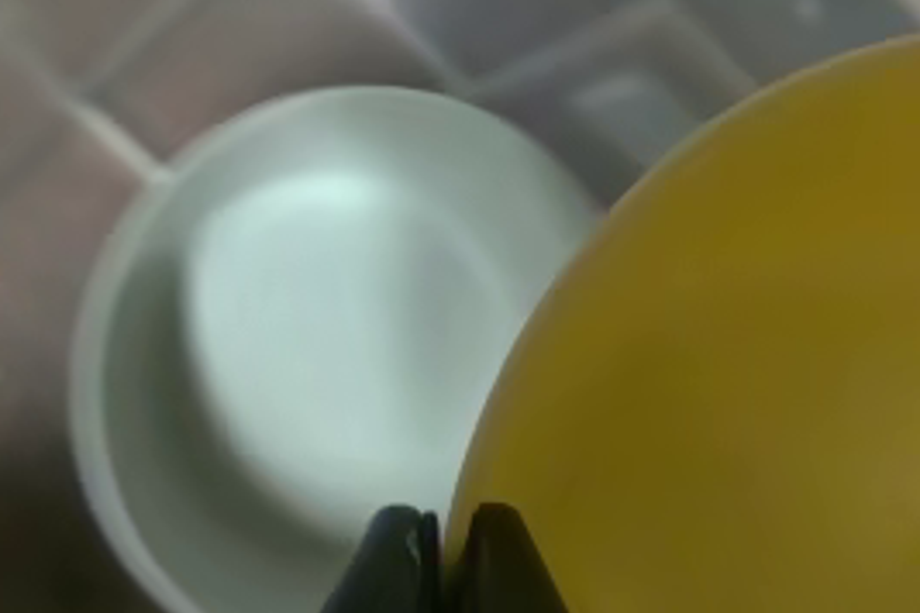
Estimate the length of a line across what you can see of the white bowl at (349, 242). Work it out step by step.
True span ≈ 13.7 cm
Opposite edges: (160, 601), (423, 93)
Span in pixels = √((423 − 160)² + (601 − 93)²) = 572 px
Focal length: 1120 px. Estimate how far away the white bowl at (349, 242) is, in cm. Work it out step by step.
Distance = focal length × true span ÷ span in pixels = 1120 × 13.7 ÷ 572 = 26.8 cm
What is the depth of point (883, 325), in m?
0.129
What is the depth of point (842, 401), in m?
0.129
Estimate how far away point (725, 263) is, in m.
0.124
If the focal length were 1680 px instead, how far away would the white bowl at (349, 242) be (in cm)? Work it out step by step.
Distance = focal length × true span ÷ span in pixels = 1680 × 13.7 ÷ 572 = 40.2 cm
